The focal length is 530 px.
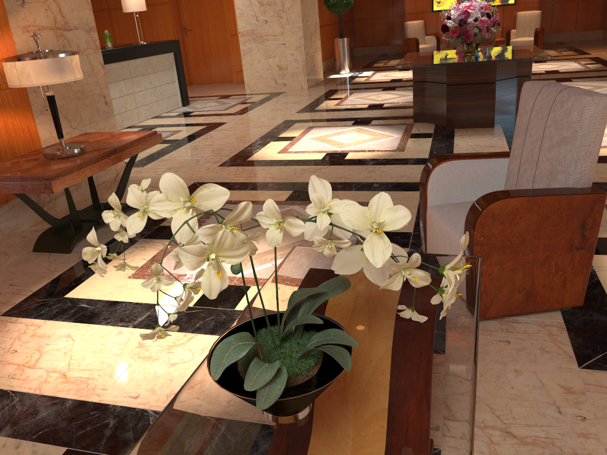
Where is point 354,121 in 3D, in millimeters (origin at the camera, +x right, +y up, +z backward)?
(667, 1104, -6836)

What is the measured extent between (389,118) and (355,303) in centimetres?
543

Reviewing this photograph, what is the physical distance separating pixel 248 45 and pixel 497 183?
835cm

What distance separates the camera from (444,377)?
130 centimetres

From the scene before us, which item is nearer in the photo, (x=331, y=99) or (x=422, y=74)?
(x=422, y=74)

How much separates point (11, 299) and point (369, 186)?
2649mm

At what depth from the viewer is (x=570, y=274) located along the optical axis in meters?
2.28

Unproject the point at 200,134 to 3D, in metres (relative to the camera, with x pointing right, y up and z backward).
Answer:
(-1.36, 0.96, -6.96)

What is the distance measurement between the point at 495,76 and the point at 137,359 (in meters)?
4.82

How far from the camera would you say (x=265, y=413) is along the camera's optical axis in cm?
122

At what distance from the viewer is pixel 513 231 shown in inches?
85.9

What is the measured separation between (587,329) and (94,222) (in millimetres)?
3146

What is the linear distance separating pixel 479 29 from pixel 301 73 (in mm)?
4739

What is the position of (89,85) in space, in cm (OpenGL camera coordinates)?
(-194, 109, -474)

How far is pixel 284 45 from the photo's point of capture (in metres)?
10.1

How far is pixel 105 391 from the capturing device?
2136mm

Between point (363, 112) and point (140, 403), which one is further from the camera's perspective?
point (363, 112)

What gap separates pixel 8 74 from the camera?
10.6ft

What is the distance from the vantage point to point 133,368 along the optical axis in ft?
7.44

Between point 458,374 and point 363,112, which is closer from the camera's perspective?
point 458,374

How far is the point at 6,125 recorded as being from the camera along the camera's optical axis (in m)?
3.83

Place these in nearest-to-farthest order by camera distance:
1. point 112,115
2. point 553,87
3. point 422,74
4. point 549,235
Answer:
point 549,235
point 553,87
point 112,115
point 422,74

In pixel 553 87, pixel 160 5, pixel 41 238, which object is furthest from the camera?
pixel 160 5
